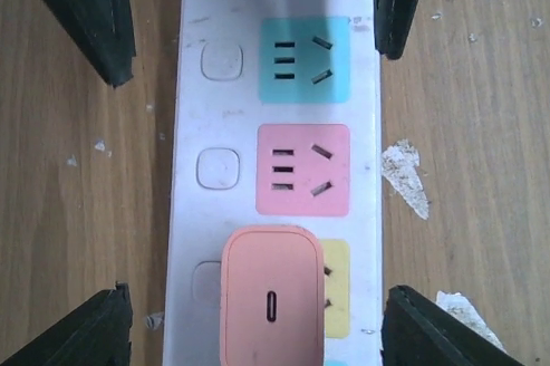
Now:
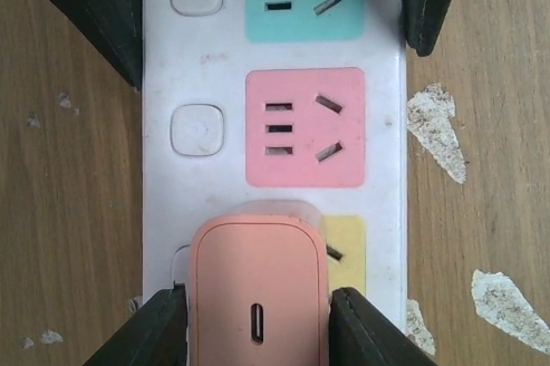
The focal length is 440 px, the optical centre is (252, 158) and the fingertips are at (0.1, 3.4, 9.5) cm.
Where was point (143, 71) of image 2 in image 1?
[175, 121]
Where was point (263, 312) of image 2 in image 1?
[276, 299]
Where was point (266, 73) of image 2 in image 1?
[273, 126]
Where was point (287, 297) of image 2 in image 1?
[295, 287]
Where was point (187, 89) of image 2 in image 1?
[211, 136]
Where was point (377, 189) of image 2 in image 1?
[359, 218]
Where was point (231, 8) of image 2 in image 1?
[248, 76]
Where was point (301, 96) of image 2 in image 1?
[301, 145]
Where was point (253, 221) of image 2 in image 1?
[270, 230]
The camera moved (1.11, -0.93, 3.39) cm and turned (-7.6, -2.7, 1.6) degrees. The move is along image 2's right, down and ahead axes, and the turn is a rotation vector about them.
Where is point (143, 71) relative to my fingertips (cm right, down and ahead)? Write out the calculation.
Match in image 1: (175, 121)
Lens distortion: small
Corrected for the turn = (175, 121) rotated by (7.6, 2.7, -1.6) degrees = (193, 64)
Shift in x = 193 - 143 = 50 px
Pixels from centre = 193 - 252 = -59 px
Depth = (focal length · move right - pixels from centre · move ahead) / shift = (440 · 1.11 - (-59) · 3.39) / 50 = (488.4 - (-200.01)) / 50 = 688.41 / 50 = 13.8 cm
Right of the camera = (x - centre x) · depth / focal length = (143 - 252) · 13.8 / 440 = -3.4 cm
Down from the camera = (y - centre y) · depth / focal length = (71 - 158) · 13.8 / 440 = -2.7 cm
Offset = (right, down, depth) - fingertips = (-3.4, -2.7, 13.8) - (0.1, 3.4, 9.5) = (-3.5, -6.1, 4.3) cm
Between the fingers? no
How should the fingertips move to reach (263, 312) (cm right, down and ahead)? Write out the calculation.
Match in image 1: (276, 299)
Lens distortion: small
Corrected for the turn = (276, 299) rotated by (7.6, 2.7, -1.6) degrees = (299, 236)
Shift in y = 236 - 312 = -76 px
Pixels from centre = 236 - 158 = 78 px
Depth = (focal length · move down - pixels from centre · move ahead) / shift = (440 · (-0.93) - 78 · 3.39) / (-76) = (-409.2 - 264.42) / (-76) = -673.62 / (-76) = 8.9 cm
Right of the camera = (x - centre x) · depth / focal length = (263 - 252) · 8.9 / 440 = 0.2 cm
Down from the camera = (y - centre y) · depth / focal length = (312 - 158) · 8.9 / 440 = 3.1 cm
Offset = (right, down, depth) - fingertips = (0.2, 3.1, 8.9) - (0.1, 3.4, 9.5) = (0.1, -0.3, -0.6) cm
Between the fingers? yes
